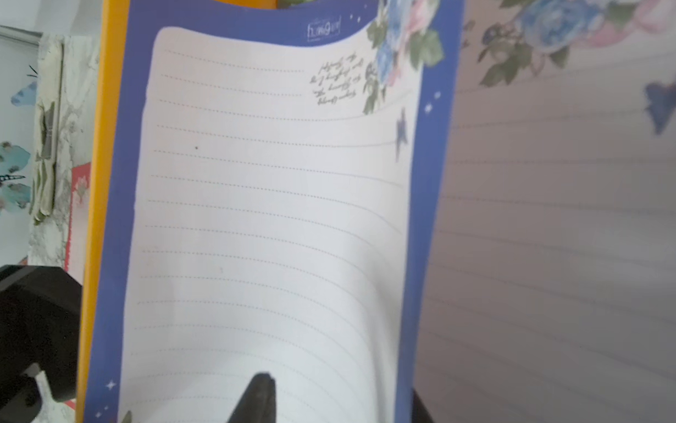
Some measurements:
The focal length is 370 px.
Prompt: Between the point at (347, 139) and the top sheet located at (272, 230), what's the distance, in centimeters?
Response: I'd say 4.2 centimeters.

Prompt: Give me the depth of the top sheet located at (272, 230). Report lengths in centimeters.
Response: Somewhere near 13.9 centimeters.

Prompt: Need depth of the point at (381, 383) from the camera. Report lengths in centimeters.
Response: Close to 11.0 centimeters.

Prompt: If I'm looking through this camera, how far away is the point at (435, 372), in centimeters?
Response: 11.1 centimeters, roughly.

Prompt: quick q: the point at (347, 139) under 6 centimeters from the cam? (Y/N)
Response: N

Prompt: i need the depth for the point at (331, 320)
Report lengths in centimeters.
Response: Depth: 13.0 centimeters.

